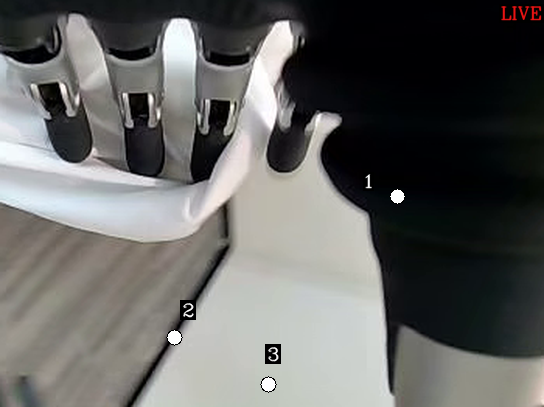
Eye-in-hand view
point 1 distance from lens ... 78 millimeters
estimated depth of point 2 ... 1410 millimeters
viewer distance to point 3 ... 1252 millimeters
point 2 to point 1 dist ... 1427 millimeters
